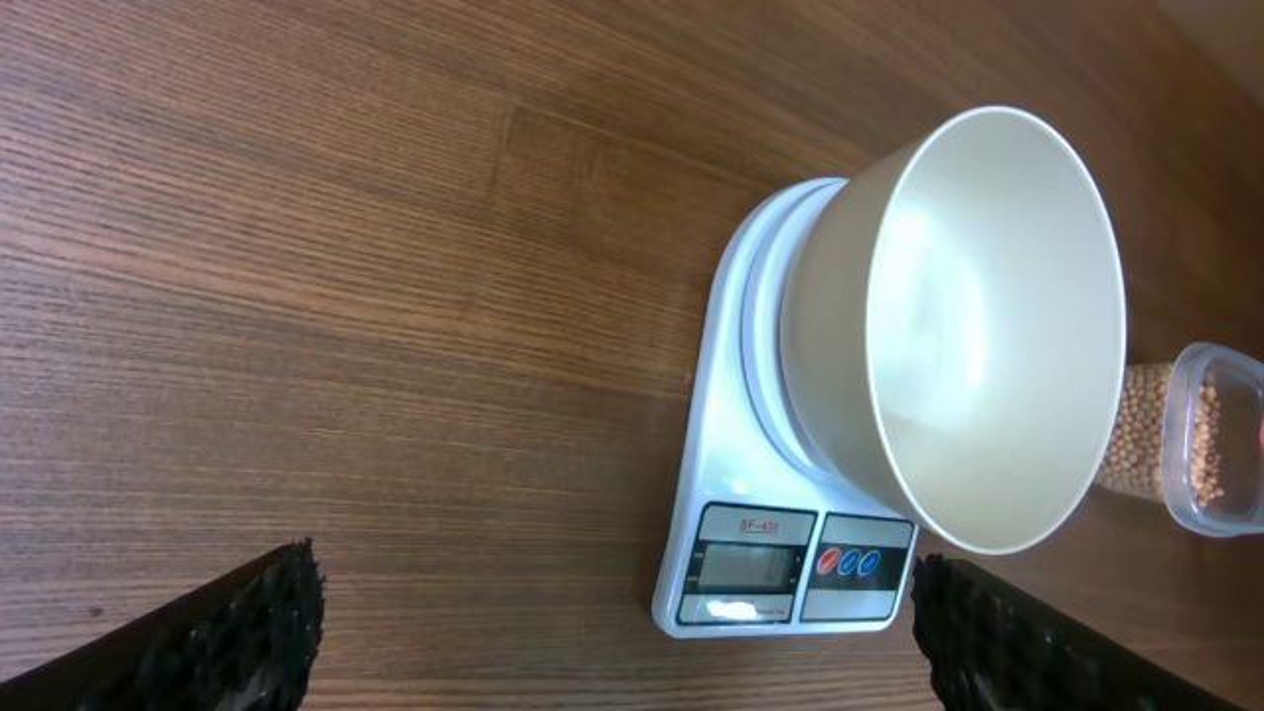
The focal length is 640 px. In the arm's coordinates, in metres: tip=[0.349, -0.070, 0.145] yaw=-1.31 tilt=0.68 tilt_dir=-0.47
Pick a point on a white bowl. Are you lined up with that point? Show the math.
White bowl: at (954, 303)
Going straight down, the gripper lands at: (424, 459)
Offset right in the picture ≈ 0.245 m
Offset up in the picture ≈ 0.069 m
Picture right, in the arm's axes = (cos(yaw), sin(yaw)) = (cos(-1.31), sin(-1.31)) = (0.258, -0.966)
Picture up, in the arm's axes = (-sin(yaw), cos(yaw)) = (0.966, 0.258)
Move = offset right × picture right + offset up × picture up = 0.245 × (0.258, -0.966) + 0.069 × (0.966, 0.258) = (0.130, -0.219) m
Goal = tip + move = (0.349, -0.070) + (0.130, -0.219) = (0.479, -0.289) m
Length of the move = √(0.130² + (-0.219)²) = 0.255 m
Lined up (within 0.02 m)? 0.255 ≥ 0.02, so no
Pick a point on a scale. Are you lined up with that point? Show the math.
Scale: at (787, 559)
Going straight down, the gripper lands at: (424, 459)
Offset right in the picture ≈ 0.161 m
Offset up in the picture ≈ -0.053 m
Picture right, in the arm's axes = (cos(yaw), sin(yaw)) = (cos(-1.31), sin(-1.31)) = (0.258, -0.966)
Picture up, in the arm's axes = (-sin(yaw), cos(yaw)) = (0.966, 0.258)
Move = offset right × picture right + offset up × picture up = 0.161 × (0.258, -0.966) + (-0.053) × (0.966, 0.258) = (-0.010, -0.169) m
Goal = tip + move = (0.349, -0.070) + (-0.010, -0.169) = (0.339, -0.239) m
Length of the move = √((-0.010)² + (-0.169)²) = 0.169 m
Lined up (within 0.02 m)? 0.169 ≥ 0.02, so no
